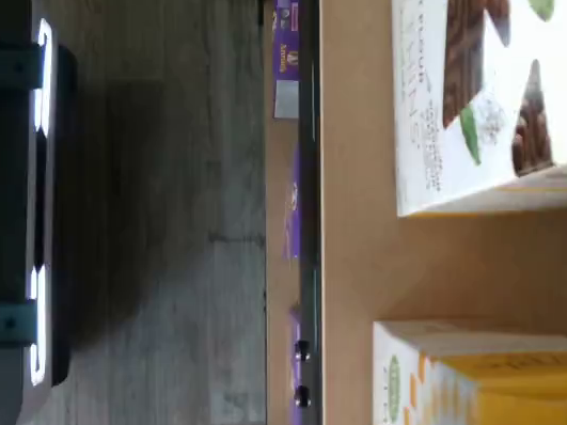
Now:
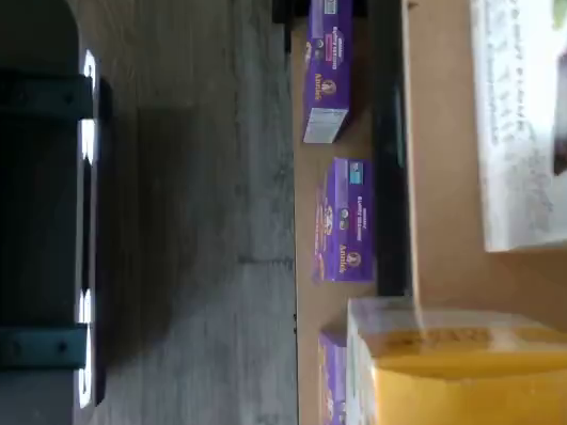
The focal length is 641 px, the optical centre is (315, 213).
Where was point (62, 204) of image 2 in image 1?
[12, 176]
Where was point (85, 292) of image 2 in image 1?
[39, 267]
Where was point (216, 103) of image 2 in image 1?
[187, 76]
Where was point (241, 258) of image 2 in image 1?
[212, 236]
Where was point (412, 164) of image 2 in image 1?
[323, 124]
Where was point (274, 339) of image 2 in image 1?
[245, 317]
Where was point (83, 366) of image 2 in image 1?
[35, 343]
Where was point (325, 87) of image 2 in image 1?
[290, 58]
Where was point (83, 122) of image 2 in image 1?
[36, 92]
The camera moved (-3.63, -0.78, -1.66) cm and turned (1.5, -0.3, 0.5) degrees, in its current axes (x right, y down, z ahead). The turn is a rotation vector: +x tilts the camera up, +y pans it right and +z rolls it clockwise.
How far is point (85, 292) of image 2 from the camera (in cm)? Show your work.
In image 1: (39, 267)
Lens distortion: small
With the camera's turn undone = (39, 267) rotated by (-1.5, 0.3, -0.5) degrees = (43, 286)
Parallax in x = 43 − 85 = -42 px
Pixels from centre = 43 − 315 = -272 px
Depth = (focal length × move right − pixels from centre × move ahead) ÷ parallax = (641 × (-3.63) − (-272) × (-1.66)) ÷ (-42) = (-2326.83 − 451.52) ÷ (-42) = -2778.35 ÷ (-42) = 66.2 cm
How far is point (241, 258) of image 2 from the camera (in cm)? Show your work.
In image 1: (212, 236)
Lens distortion: small
With the camera's turn undone = (212, 236) rotated by (-1.5, 0.3, -0.5) degrees = (216, 254)
Parallax in x = 216 − 241 = -25 px
Pixels from centre = 216 − 315 = -99 px
Depth = (focal length × move right − pixels from centre × move ahead) ÷ parallax = (641 × (-3.63) − (-99) × (-1.66)) ÷ (-25) = (-2326.83 − 164.34) ÷ (-25) = -2491.17 ÷ (-25) = 99.6 cm
